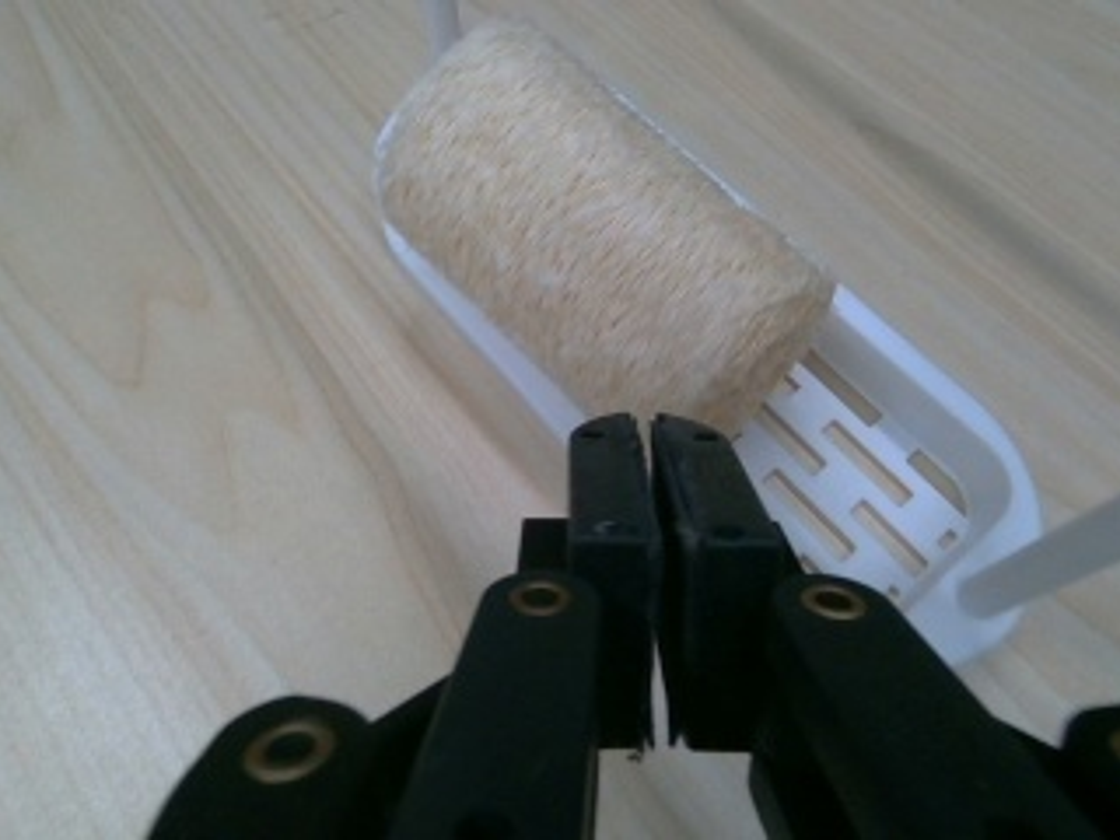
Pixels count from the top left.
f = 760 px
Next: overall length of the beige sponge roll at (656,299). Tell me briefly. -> The overall length of the beige sponge roll at (656,299) works out to 0.085 m.
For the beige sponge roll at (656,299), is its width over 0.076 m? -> No
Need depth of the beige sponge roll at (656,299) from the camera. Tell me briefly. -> The camera is separated from the beige sponge roll at (656,299) by 0.128 m.
